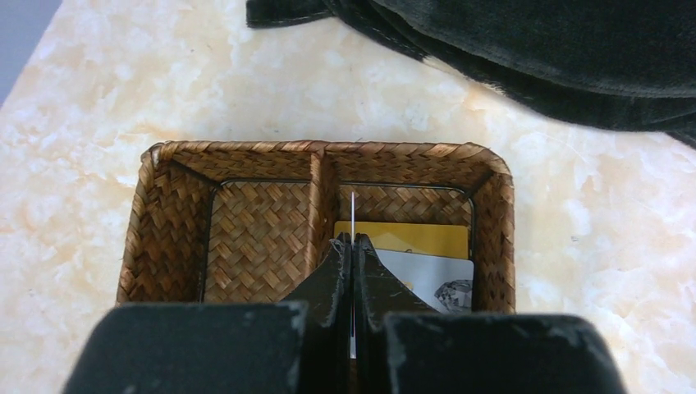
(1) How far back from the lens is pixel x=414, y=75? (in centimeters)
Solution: 27.1
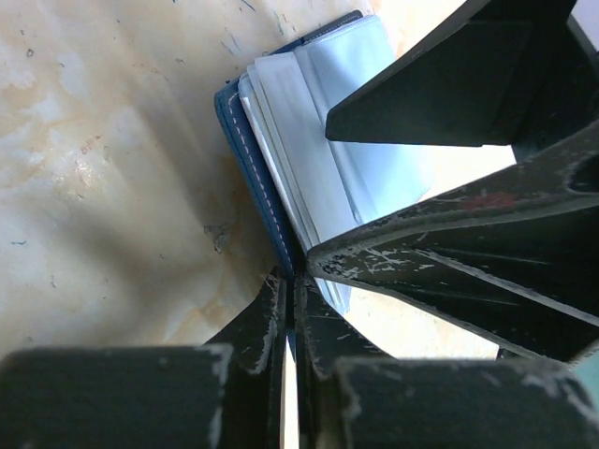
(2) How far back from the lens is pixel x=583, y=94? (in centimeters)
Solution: 12.4
